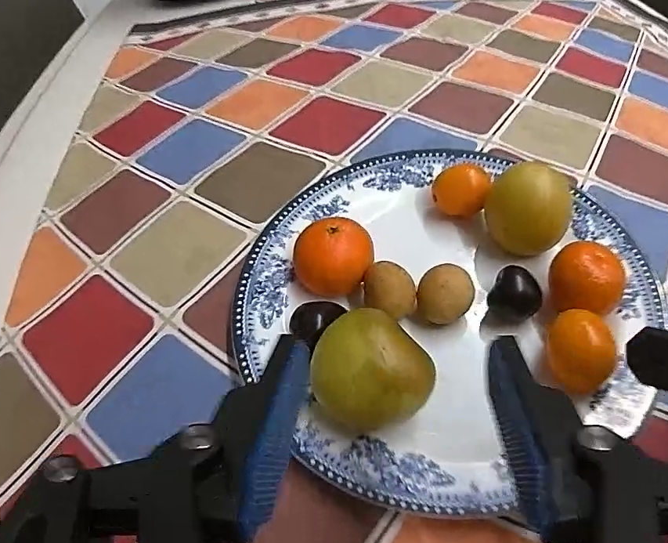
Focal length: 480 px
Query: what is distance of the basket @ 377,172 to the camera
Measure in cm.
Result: I'd need a view that shows the basket, and this one doesn't.
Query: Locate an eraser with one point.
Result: This image doesn't seem to have an eraser in it.
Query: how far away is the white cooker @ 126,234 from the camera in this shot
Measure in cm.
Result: I don't see a white cooker.
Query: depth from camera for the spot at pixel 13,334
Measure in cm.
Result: 24.8 centimeters.
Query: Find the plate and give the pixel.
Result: 276,233
